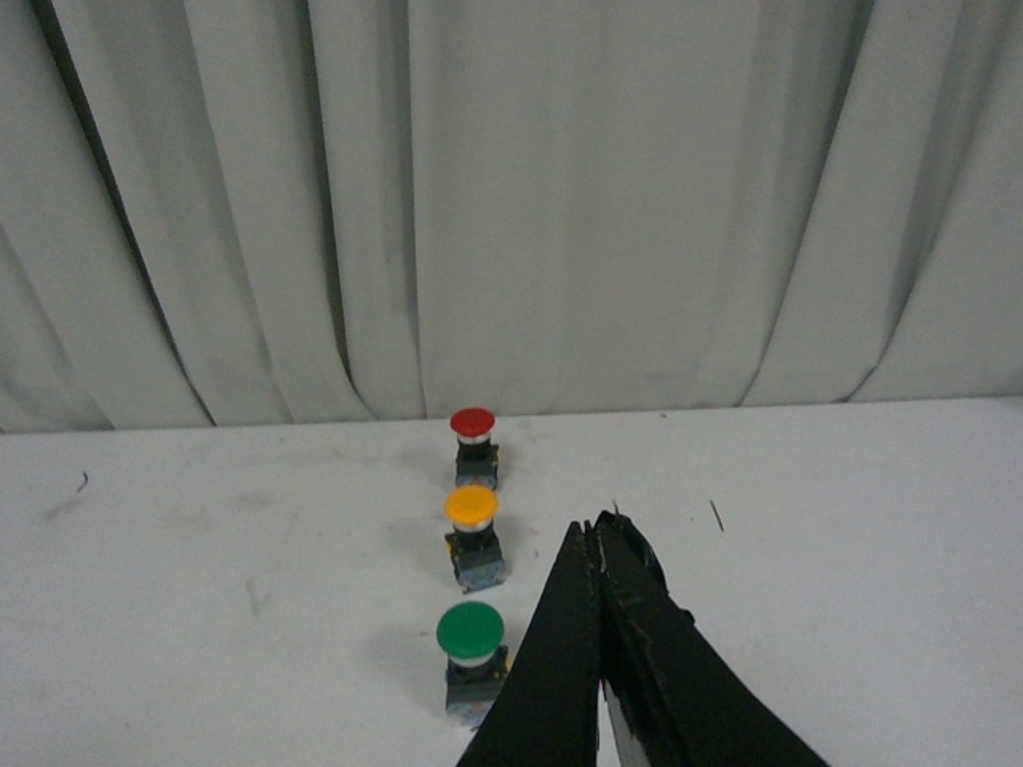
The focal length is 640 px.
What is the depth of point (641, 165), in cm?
51.2
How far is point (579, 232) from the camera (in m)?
0.545
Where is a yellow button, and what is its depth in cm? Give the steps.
Pixel: (470, 507)
Edges: (446, 505), (497, 505)
Span in pixels = 497 - 446 = 51 px
Actual span ≈ 3.6 cm
Distance = focal length * actual span / span in pixels = 640 * 3.6 / 51 = 45.2 cm
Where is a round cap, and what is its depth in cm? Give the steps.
Pixel: (470, 630)
Edges: (437, 630), (502, 630)
Span in pixels = 502 - 437 = 65 px
Actual span ≈ 3.7 cm
Distance = focal length * actual span / span in pixels = 640 * 3.7 / 65 = 36.4 cm
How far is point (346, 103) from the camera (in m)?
0.474
